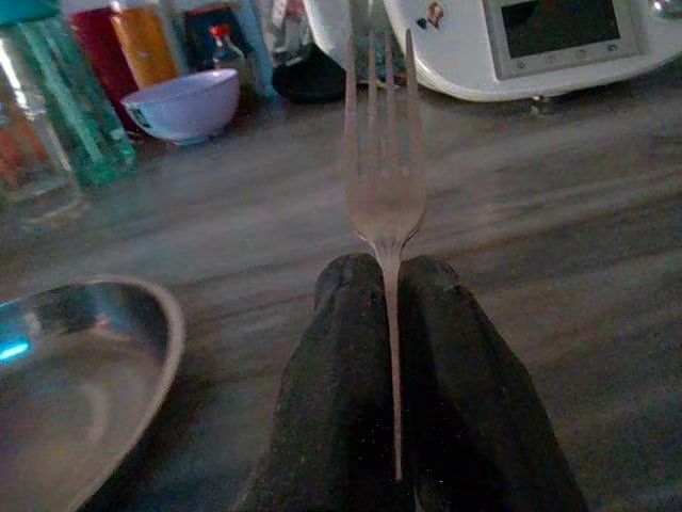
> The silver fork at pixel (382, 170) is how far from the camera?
roughly 0.126 metres
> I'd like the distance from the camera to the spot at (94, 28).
roughly 0.514 metres
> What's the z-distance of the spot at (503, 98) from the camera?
roughly 0.363 metres
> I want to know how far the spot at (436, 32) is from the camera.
roughly 0.372 metres
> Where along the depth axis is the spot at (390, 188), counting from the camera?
roughly 0.122 metres
